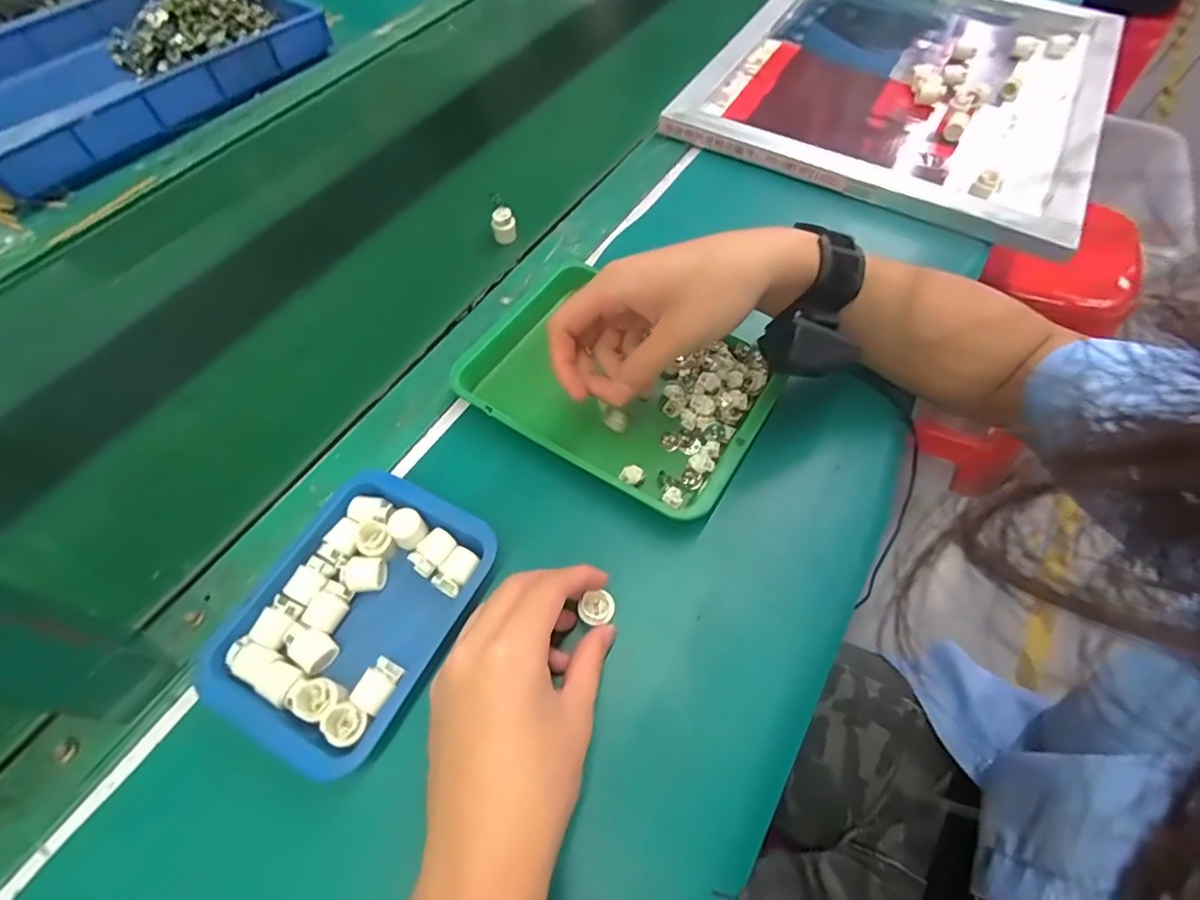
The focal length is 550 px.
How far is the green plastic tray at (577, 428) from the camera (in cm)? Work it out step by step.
Endpoints: (489, 331), (733, 475)
Physical size ≈ 22.2 cm
Apparent size = √((733 - 489)² + (475 - 331)²) = 283 px
Depth = focal length · physical size / apparent size = 550 · 22.2 / 283 = 43.1 cm
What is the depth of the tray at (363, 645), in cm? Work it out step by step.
Endpoints: (427, 491), (259, 744)
Physical size ≈ 18.3 cm
Apparent size = √((427 - 259)² + (744 - 491)²) = 304 px
Depth = focal length · physical size / apparent size = 550 · 18.3 / 304 = 33.1 cm
